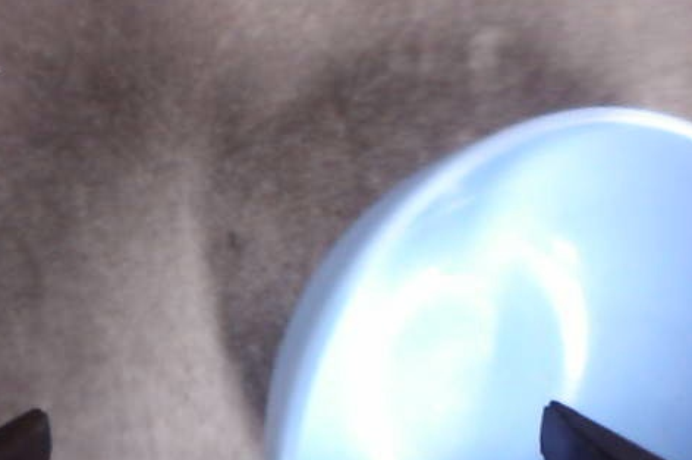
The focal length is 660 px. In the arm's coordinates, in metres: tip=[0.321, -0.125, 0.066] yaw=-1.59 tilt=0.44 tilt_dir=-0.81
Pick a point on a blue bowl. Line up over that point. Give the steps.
Blue bowl: at (569, 262)
Going straight down, the gripper lands at: (246, 374)
Offset right in the picture ≈ 0.090 m
Offset up in the picture ≈ 0.027 m
Picture right, in the arm's axes = (cos(yaw), sin(yaw)) = (cos(-1.59), sin(-1.59)) = (-0.019, -1.000)
Picture up, in the arm's axes = (-sin(yaw), cos(yaw)) = (1.000, -0.019)
Move = offset right * picture right + offset up * picture up = 0.090 * (-0.019, -1.000) + 0.027 * (1.000, -0.019) = (0.025, -0.091) m
Goal = tip + move = (0.321, -0.125) + (0.025, -0.091) = (0.346, -0.216) m
Length of the move = sqrt(0.025^2 + (-0.091)^2) = 0.094 m
Lined up before the move (within 0.02 m)? 0.094 >= 0.02, so no
